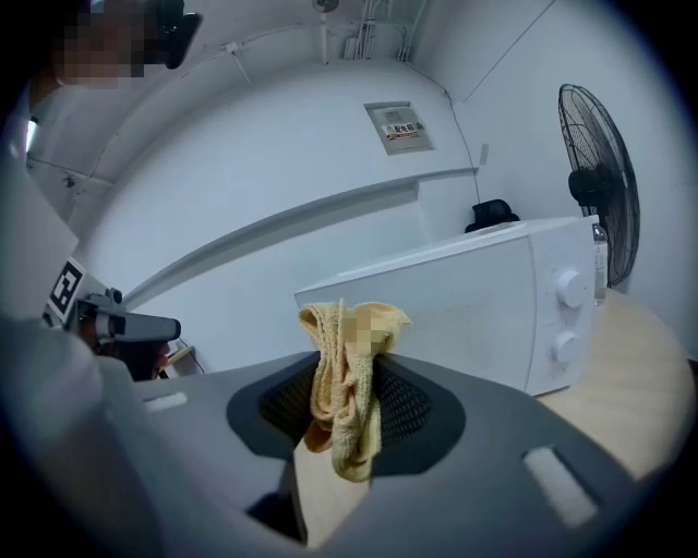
Is there a microwave in view?
yes
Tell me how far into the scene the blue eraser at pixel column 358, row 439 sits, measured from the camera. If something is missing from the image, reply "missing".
missing
So how far away from us is pixel column 285, row 182 in this picture?
100.4 centimeters
